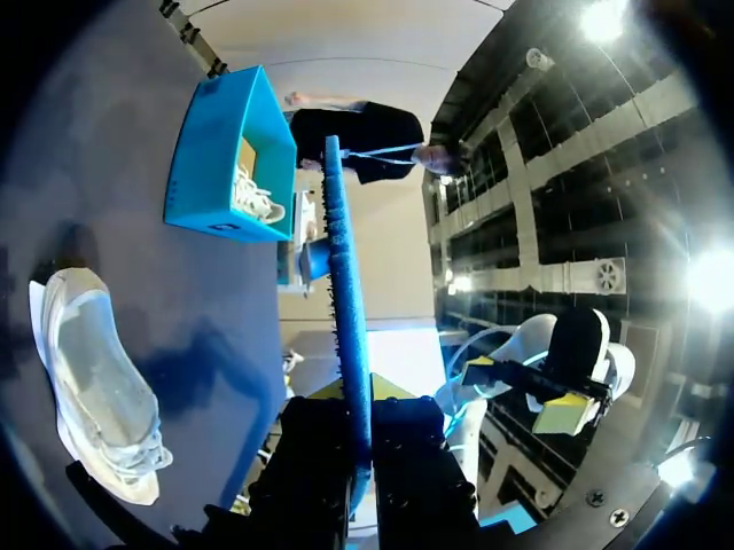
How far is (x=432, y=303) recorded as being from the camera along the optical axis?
2.457 m

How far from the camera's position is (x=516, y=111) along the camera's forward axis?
2914mm

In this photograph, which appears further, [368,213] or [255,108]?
[368,213]

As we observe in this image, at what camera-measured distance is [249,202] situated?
1.444ft

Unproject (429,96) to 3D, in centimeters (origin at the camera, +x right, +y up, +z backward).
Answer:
(58.0, 164.8, -165.9)

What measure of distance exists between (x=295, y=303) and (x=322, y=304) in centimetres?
27.5

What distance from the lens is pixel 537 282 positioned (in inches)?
128.24

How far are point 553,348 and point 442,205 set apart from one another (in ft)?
20.692

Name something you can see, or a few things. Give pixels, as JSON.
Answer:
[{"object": "insole", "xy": [345, 298]}, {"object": "shoe", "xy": [98, 384]}]

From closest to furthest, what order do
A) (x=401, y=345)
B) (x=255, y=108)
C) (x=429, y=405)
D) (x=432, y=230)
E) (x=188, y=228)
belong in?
(x=429, y=405), (x=188, y=228), (x=255, y=108), (x=401, y=345), (x=432, y=230)

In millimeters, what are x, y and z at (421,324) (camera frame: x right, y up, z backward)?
(574, -448, -2386)

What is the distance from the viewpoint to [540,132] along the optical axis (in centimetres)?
258.1

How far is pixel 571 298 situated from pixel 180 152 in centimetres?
406.5

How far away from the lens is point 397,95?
1.670m

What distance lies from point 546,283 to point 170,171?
13.974ft

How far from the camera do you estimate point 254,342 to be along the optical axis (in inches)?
26.81

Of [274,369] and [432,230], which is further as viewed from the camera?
[432,230]

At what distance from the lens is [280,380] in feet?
3.015
